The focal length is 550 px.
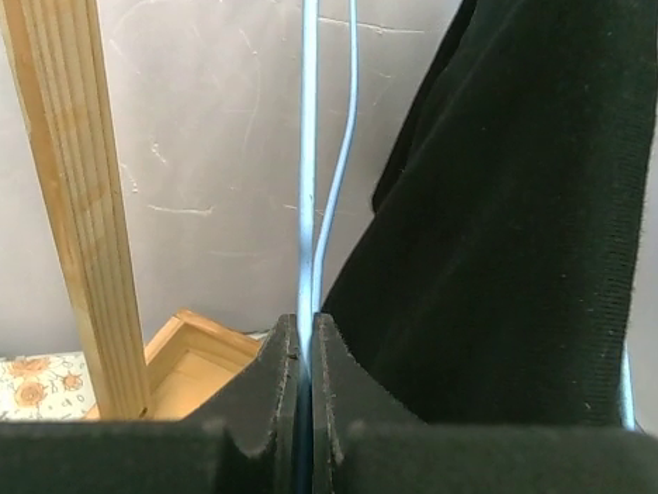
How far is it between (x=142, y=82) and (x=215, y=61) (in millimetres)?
62

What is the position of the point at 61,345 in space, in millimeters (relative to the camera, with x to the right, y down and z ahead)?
(-299, 110, 603)

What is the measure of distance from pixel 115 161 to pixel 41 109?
67 millimetres

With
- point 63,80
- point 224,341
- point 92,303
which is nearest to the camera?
point 63,80

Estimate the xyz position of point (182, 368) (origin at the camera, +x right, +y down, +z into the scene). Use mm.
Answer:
(-151, 124, 559)

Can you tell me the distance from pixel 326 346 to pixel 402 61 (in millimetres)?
414

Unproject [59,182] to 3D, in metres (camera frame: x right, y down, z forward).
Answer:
(-0.143, -0.034, 0.289)

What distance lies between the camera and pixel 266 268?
606mm

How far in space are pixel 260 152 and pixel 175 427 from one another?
493 millimetres

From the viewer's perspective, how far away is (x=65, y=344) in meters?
0.603

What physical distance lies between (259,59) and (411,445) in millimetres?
459

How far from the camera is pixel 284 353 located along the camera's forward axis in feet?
0.364

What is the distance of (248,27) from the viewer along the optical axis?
437 millimetres

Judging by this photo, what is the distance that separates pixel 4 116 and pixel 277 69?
0.733ft

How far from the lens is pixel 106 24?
41.0 centimetres

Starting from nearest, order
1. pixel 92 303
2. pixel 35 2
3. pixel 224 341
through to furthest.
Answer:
1. pixel 35 2
2. pixel 92 303
3. pixel 224 341

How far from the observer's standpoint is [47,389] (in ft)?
1.744

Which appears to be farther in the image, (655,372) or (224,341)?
(655,372)

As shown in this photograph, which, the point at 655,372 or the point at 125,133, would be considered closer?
the point at 125,133

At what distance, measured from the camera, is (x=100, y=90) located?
0.958 ft

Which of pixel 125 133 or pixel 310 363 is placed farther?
pixel 125 133

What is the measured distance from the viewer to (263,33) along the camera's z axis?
443mm

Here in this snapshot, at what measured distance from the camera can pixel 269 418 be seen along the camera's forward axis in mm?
79
